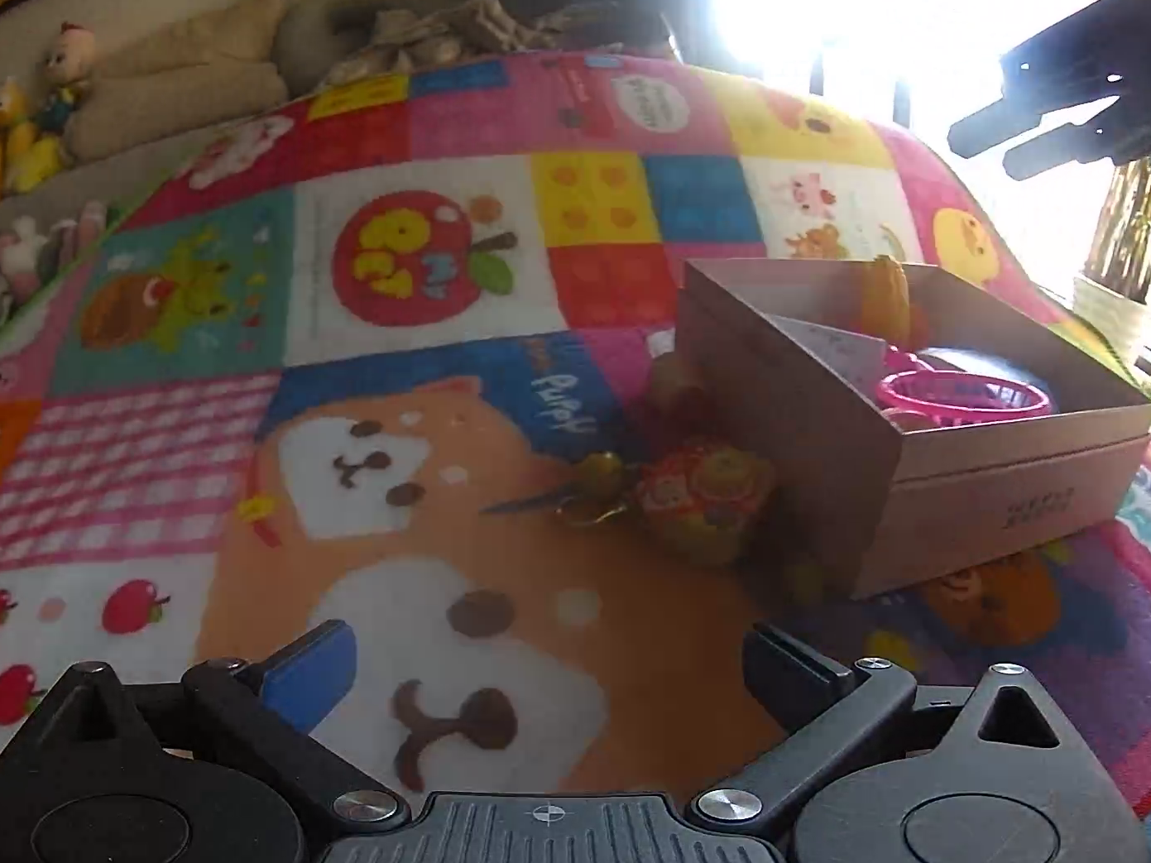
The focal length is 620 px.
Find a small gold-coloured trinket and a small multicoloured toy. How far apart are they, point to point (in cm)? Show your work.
Small gold-coloured trinket: at (594, 480), depth: about 25.2 cm
Small multicoloured toy: at (702, 496), depth: about 22.8 cm
Difference in the image plane: about 4.0 cm
Depth difference = 25.2 - 22.8 = 2.4 cm
Distance = sqrt(difference in the image plane^2 + depth difference^2) = sqrt(4.0^2 + 2.4^2) = 4.7 cm
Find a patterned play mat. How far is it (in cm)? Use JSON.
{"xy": [412, 460], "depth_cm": 29.2}
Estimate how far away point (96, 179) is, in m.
0.86
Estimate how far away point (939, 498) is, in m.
0.18
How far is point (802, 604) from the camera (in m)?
0.21
